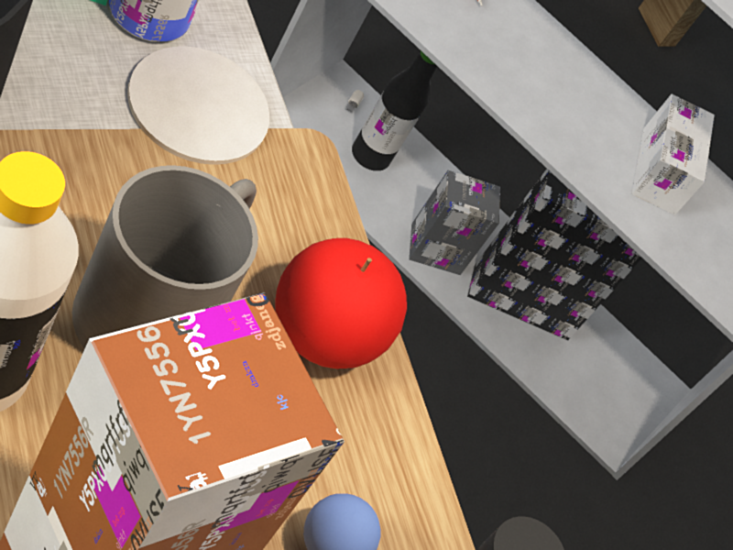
Prompt: Can you tell me which is farther away, the ball at column 342, row 524 or the coaster at column 198, row 105?
a) the coaster
b) the ball
Response: a

Prompt: Please report the distance between the lens and the mug at column 174, row 243.
a) 85.1 centimeters
b) 58.1 centimeters
c) 39.7 centimeters
Response: a

Prompt: From the camera's point of view, which is nearer: the surface at column 55, row 190 or the surface at column 204, row 160?
a) the surface at column 204, row 160
b) the surface at column 55, row 190
Response: b

